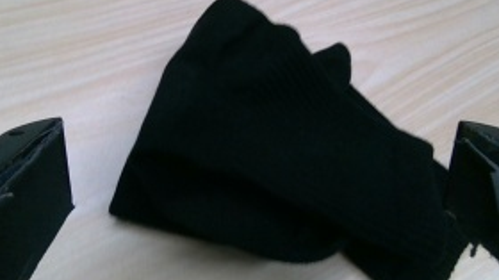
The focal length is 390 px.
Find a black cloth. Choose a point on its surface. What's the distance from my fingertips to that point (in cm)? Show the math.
Where the fingertips would meet: pixel (254, 138), depth: about 11.4 cm
Black cloth: pixel (275, 170), depth: about 17.0 cm
Forward = object depth - fingertip depth = 17.0 - 11.4 = 5.6 cm
Right of the fingertips: about 1.4 cm
Down from the fingertips: about 1.8 cm
Straight-line distance = sqrt(forward^2 + right^2 + down^2) = sqrt(5.6^2 + 1.4^2 + 1.8^2) = 6.0 cm
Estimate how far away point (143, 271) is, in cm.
16.3
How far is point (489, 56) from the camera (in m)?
0.25
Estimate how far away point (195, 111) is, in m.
0.18
